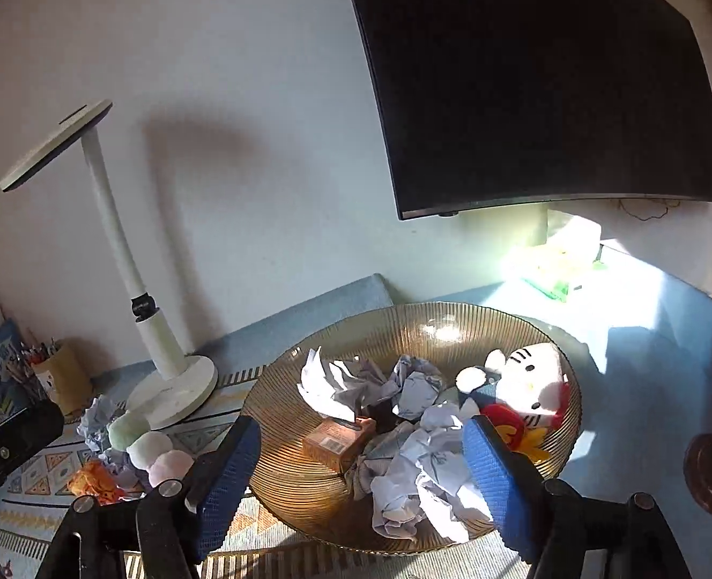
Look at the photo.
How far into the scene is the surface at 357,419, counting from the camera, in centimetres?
27.5
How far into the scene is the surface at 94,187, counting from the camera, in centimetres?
31.9
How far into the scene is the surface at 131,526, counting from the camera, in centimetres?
5.0
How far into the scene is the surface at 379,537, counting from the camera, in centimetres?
15.5
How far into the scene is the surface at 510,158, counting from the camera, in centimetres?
36.3
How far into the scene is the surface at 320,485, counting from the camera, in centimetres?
22.4
